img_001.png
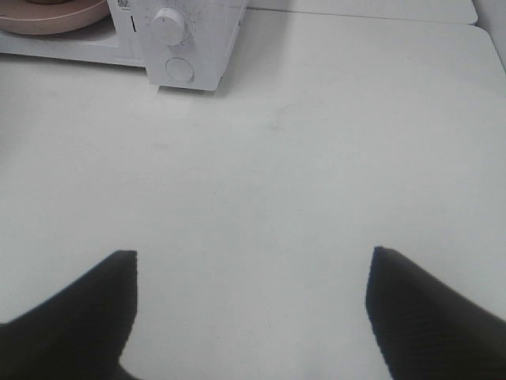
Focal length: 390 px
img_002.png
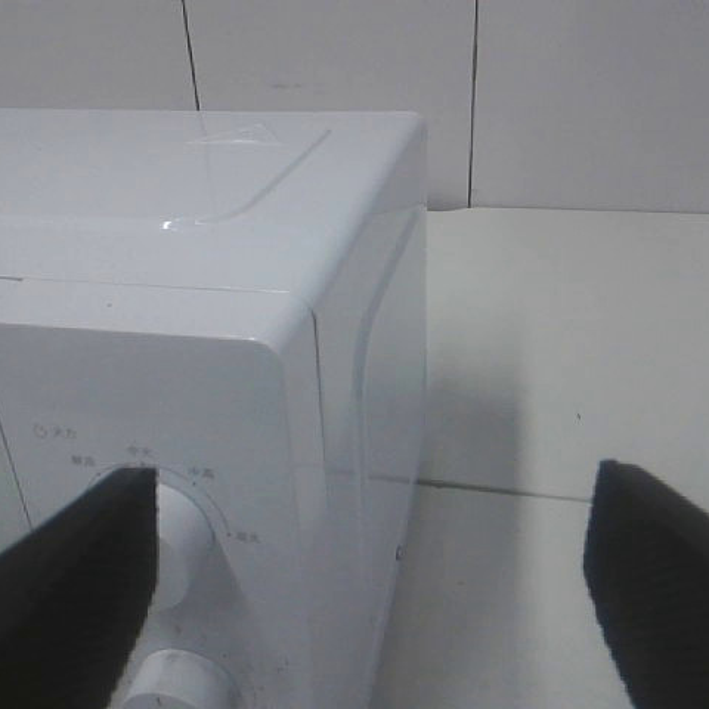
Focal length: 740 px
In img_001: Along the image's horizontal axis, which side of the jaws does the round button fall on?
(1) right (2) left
(2)
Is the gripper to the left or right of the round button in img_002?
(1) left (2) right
(2)
